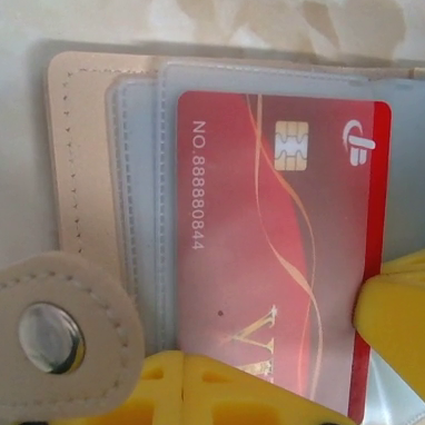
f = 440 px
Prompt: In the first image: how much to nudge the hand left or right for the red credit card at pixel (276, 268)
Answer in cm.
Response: right by 2.1

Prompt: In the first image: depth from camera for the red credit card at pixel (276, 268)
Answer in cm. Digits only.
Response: 10.0

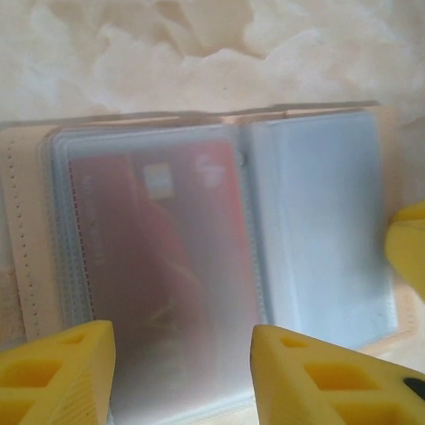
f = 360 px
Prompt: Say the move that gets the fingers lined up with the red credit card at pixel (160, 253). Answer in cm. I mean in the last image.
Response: left by 0.8, up by 0.9

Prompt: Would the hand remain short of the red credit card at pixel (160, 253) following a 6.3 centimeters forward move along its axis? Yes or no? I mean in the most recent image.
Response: No

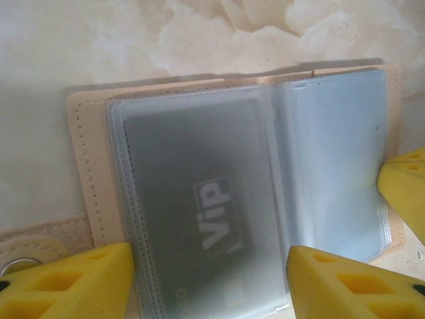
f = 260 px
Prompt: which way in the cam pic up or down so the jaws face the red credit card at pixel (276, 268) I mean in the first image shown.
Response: up

